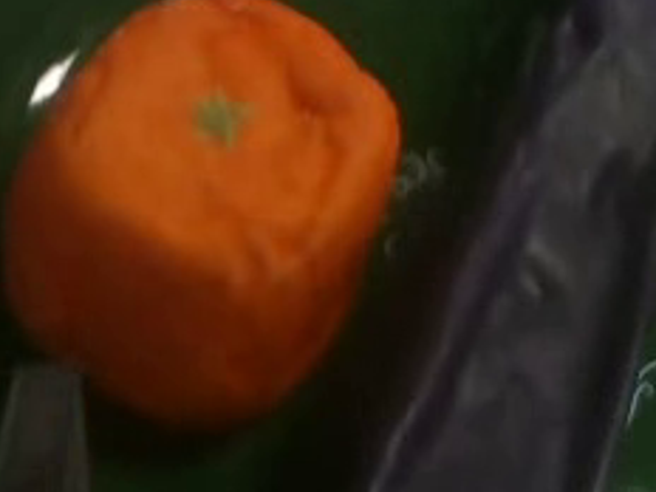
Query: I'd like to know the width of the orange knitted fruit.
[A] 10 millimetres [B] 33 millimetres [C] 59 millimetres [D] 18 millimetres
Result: [C]
